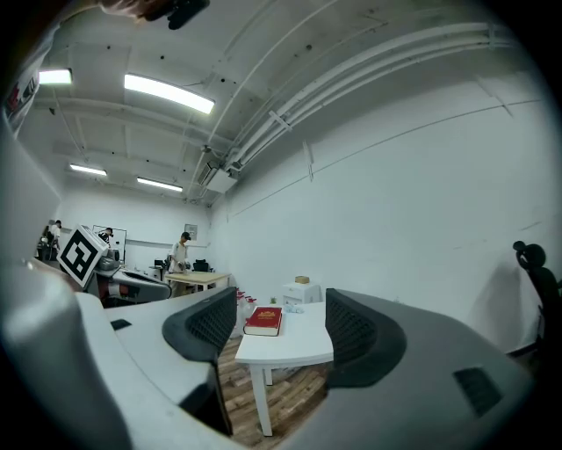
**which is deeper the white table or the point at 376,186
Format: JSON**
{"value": "point at 376,186"}

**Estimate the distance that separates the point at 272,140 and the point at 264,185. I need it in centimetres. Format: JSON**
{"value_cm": 81}

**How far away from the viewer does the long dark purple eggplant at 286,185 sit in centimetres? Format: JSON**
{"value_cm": null}

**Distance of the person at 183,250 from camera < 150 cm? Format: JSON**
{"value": false}

